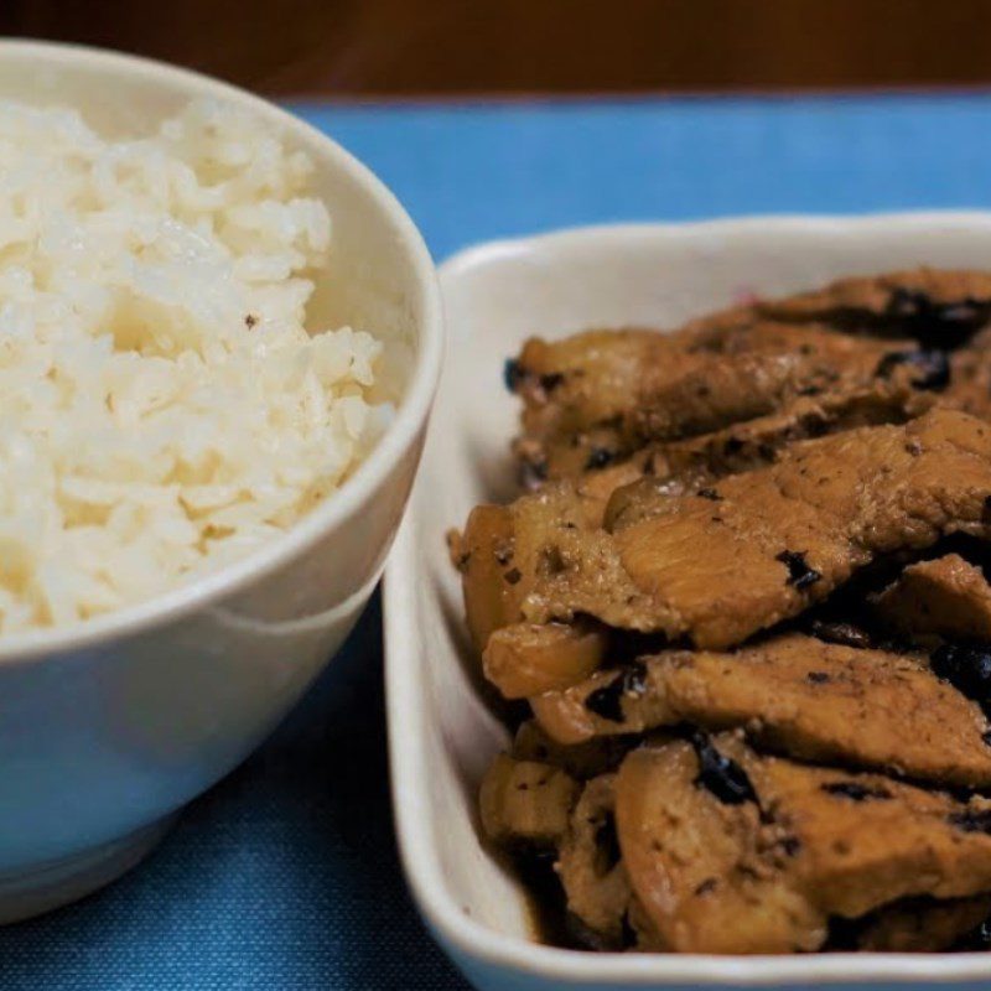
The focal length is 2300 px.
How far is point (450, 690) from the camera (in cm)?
30.1
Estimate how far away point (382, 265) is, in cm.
29.6
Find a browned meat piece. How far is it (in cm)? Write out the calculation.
Pixel: (681, 385)
Edges: (525, 411), (912, 348)
Apparent size = sqrt((912 - 525)^2 + (411 - 348)^2) = 392 px
Real size: about 5.5 cm
Depth = focal length * real size / apparent size = 2300 * 5.5 / 392 = 32.3 cm
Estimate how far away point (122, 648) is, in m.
0.240
